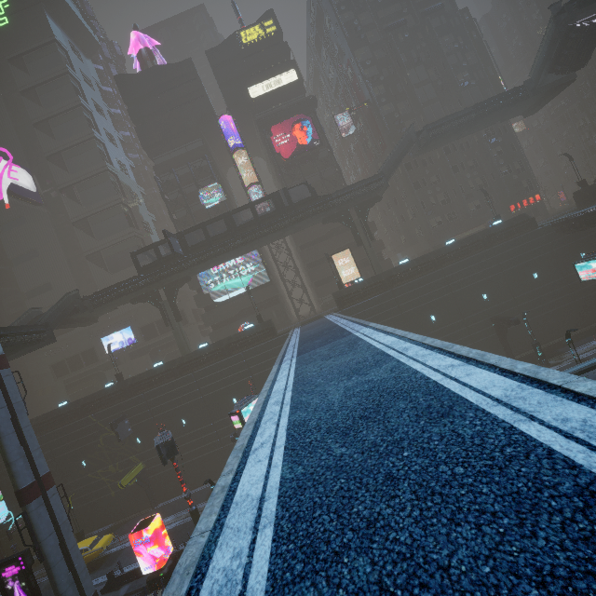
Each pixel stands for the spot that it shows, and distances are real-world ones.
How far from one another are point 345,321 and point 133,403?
27.5 meters

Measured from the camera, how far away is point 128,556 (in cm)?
2567

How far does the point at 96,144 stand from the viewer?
50.2 m

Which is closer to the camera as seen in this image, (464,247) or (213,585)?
(213,585)

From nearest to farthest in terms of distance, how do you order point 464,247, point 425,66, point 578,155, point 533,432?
point 533,432, point 464,247, point 425,66, point 578,155

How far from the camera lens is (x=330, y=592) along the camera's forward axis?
222 cm

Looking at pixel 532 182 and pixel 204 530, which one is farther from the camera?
pixel 532 182

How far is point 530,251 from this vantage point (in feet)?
108

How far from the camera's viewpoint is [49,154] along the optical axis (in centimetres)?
4966

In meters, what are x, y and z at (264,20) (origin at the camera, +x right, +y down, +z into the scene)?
(-5.12, -41.89, 44.91)

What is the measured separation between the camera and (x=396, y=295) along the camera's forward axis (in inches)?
1299

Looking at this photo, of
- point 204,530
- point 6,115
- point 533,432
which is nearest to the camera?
point 533,432

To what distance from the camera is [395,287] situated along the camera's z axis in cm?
3341

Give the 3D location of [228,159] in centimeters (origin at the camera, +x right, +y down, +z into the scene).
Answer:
(-1368, -2726, 5875)

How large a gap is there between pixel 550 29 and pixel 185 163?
151 ft

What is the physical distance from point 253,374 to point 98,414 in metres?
17.9

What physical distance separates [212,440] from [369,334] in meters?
28.5

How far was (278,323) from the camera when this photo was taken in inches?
1724

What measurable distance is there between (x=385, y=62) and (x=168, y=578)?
6344 centimetres

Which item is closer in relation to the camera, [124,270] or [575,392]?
[575,392]

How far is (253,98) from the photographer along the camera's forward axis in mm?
44281

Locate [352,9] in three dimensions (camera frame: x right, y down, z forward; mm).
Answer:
(8015, -42405, 43844)

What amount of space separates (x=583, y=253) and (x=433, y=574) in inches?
1723
